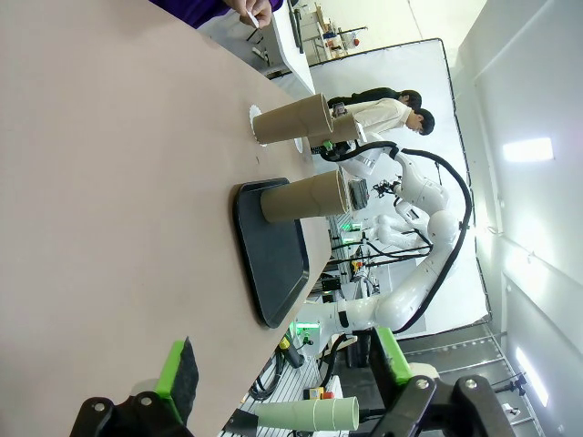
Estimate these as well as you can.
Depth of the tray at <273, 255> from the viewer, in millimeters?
I'd say 654mm.
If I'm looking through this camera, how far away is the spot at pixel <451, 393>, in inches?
Looks like 3.8in.
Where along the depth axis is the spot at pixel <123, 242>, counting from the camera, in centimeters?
The spot at pixel <123, 242> sits about 28.8cm away.
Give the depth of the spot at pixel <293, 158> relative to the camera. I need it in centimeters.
101.7cm.
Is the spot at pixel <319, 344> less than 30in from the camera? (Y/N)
N.
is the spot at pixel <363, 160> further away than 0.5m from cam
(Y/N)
Y.
